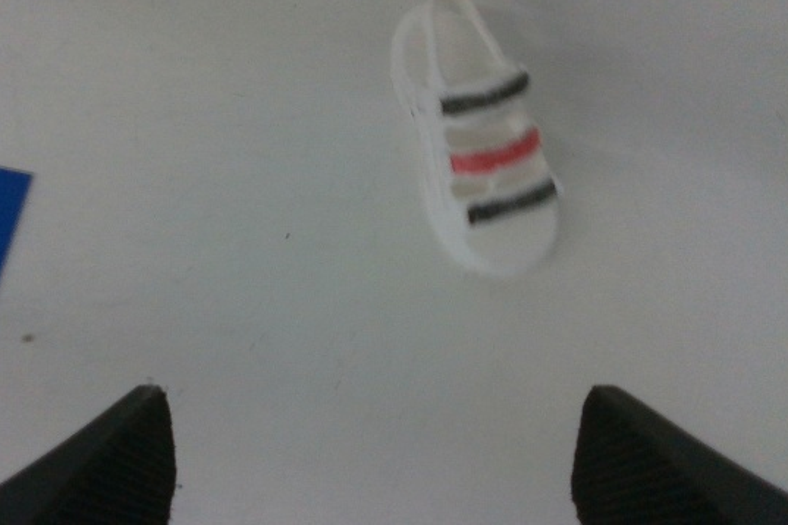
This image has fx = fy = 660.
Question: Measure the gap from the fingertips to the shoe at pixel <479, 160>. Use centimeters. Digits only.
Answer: 18.3

